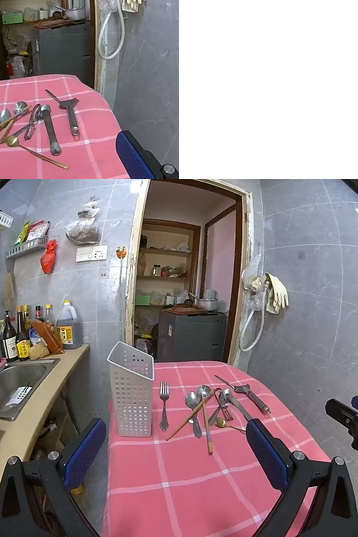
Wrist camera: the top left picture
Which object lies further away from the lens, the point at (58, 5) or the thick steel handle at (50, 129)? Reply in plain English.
Comparing the point at (58, 5) with the thick steel handle at (50, 129), the object at greater depth is the point at (58, 5).
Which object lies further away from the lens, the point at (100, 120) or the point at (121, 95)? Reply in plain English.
Comparing the point at (100, 120) with the point at (121, 95), the object at greater depth is the point at (121, 95).
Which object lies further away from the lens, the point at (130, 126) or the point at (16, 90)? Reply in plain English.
Comparing the point at (130, 126) with the point at (16, 90), the object at greater depth is the point at (130, 126).
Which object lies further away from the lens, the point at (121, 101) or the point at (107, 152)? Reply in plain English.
Comparing the point at (121, 101) with the point at (107, 152), the object at greater depth is the point at (121, 101).
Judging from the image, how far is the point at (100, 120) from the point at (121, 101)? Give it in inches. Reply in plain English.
As the crow flies, the point at (100, 120) to the point at (121, 101) is 30.2 inches.
